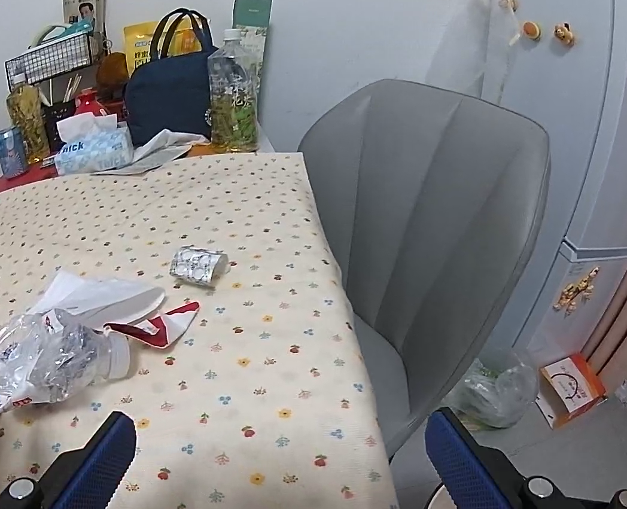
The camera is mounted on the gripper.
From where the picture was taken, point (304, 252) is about 0.37 m away.
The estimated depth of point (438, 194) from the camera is 0.59 m.
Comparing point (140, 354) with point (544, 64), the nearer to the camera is point (140, 354).
